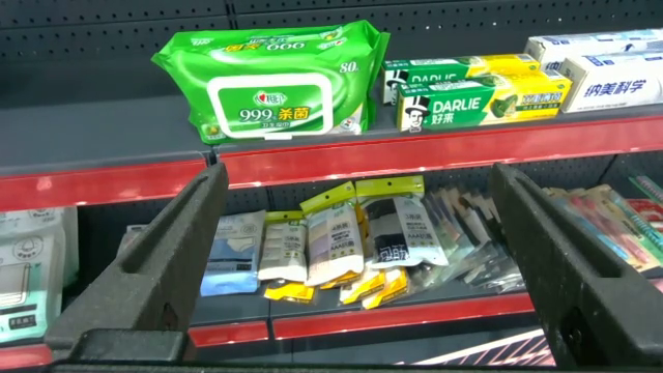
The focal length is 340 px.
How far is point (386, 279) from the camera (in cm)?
68.6
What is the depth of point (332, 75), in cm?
31.4
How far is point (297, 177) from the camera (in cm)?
38.4
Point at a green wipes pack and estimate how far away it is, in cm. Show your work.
Position in the image: (275, 83)
Edge pixels: (181, 89), (377, 76)
Apparent size = sqrt((377 - 181)^2 + (89 - 76)^2) = 196 px
True size ≈ 18.8 cm
Depth = focal length * true size / apparent size = 340 * 18.8 / 196 = 32.6 cm
